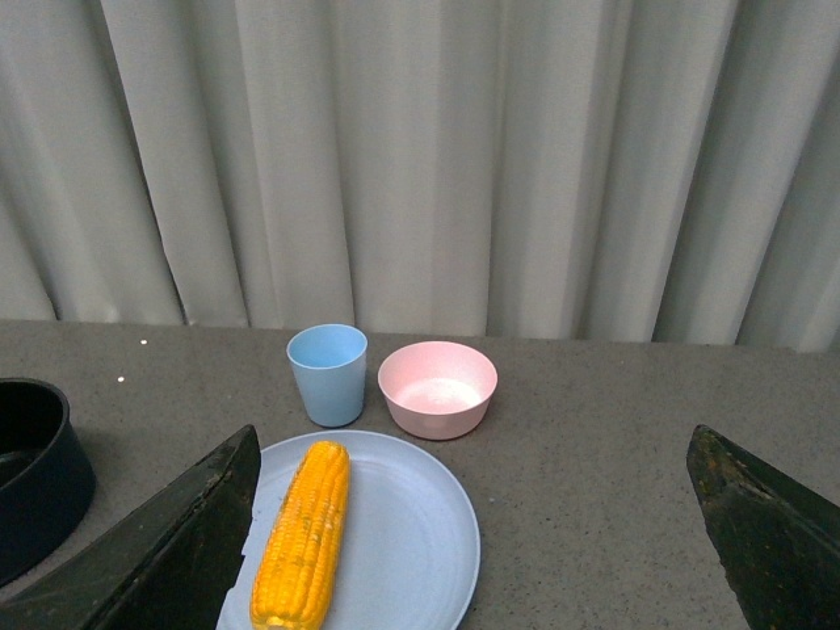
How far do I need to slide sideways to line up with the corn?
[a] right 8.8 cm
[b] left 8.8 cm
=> [b]
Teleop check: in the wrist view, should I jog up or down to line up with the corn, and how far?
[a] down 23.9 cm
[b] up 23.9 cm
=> [a]
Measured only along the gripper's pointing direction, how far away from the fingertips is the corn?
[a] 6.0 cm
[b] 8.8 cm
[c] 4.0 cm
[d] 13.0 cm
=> [d]
